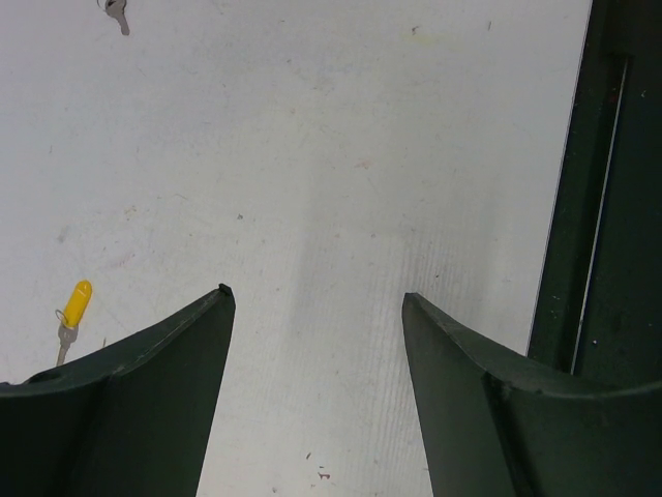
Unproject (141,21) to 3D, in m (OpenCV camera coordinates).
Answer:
(-0.190, -0.234, 0.406)

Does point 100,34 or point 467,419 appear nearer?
point 467,419

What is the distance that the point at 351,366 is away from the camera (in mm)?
277

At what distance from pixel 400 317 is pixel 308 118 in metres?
0.165

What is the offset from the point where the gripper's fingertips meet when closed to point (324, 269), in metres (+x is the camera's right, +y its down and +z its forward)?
(0.002, -0.005, 0.144)

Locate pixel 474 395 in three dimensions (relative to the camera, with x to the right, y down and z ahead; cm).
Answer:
(2.7, 2.6, 7.6)

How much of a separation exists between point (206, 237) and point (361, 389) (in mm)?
176

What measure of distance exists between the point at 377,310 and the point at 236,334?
0.116 m

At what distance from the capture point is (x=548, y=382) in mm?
70

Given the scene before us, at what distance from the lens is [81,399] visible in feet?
0.203

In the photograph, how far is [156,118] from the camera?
38.1 centimetres

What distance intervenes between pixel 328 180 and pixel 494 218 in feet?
0.389

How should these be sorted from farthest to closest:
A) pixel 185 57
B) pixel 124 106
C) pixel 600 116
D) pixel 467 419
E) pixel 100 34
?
1. pixel 100 34
2. pixel 124 106
3. pixel 185 57
4. pixel 600 116
5. pixel 467 419

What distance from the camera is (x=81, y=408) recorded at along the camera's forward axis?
62mm

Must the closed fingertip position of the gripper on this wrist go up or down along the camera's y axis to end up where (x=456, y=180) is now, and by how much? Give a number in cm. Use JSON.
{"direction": "up", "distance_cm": 6.4}

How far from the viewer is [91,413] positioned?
6.5 cm

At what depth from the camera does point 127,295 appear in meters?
0.370

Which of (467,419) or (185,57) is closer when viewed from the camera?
(467,419)

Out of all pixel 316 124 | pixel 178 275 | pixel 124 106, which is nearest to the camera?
pixel 316 124

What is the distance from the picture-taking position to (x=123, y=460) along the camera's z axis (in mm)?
75

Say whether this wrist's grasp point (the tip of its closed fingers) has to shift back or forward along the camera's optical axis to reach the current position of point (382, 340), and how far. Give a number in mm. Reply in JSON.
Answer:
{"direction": "forward", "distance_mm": 121}

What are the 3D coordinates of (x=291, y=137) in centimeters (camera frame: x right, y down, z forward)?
(-2.9, -9.0, 31.8)

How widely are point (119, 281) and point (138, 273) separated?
0.025 m

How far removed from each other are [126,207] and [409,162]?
0.269 metres

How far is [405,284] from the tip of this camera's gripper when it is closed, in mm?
132

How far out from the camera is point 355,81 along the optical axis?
0.300 meters

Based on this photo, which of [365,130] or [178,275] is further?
[178,275]
